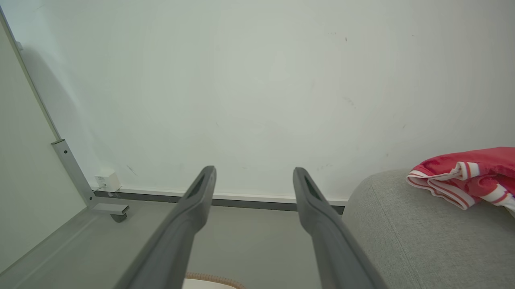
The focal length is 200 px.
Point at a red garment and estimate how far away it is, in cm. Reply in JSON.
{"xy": [467, 177], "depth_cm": 22.2}
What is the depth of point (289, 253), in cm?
62.8
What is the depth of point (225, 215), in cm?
81.4
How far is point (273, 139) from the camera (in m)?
0.67
